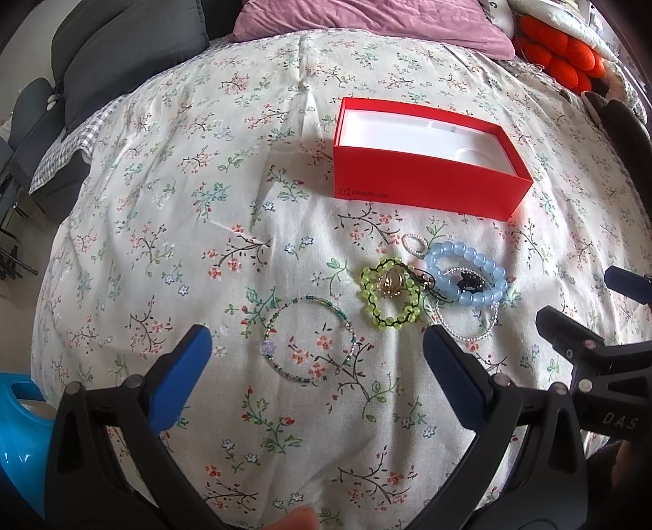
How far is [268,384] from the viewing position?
15.0cm

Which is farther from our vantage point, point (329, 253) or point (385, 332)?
point (329, 253)

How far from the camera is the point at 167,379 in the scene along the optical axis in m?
0.07

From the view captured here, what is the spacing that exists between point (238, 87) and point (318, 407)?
45.2cm

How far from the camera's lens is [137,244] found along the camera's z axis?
0.22m

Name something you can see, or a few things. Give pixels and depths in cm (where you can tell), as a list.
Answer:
- thin green beaded bracelet (312, 341)
- clear beaded strand (469, 332)
- pale blue beaded bracelet (469, 279)
- yellow-green beaded bracelet (389, 300)
- floral bedspread (171, 212): 23.1 cm
- small pearl ring (414, 244)

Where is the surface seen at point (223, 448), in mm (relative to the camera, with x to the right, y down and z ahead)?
(-63, 131, 126)

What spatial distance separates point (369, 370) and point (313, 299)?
2.54 inches

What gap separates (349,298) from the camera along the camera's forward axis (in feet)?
0.58

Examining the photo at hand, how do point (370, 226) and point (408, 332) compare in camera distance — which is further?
point (370, 226)

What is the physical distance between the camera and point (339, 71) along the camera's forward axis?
31.9 centimetres

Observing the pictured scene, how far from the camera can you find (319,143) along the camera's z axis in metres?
0.26

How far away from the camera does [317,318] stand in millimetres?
174

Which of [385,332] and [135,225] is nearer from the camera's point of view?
[385,332]

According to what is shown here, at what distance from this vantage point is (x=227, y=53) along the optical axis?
15.02 inches

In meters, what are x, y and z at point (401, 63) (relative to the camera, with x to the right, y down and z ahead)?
(0.150, -0.335, 0.320)

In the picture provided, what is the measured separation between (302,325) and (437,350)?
10.1 centimetres

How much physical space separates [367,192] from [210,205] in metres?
0.15
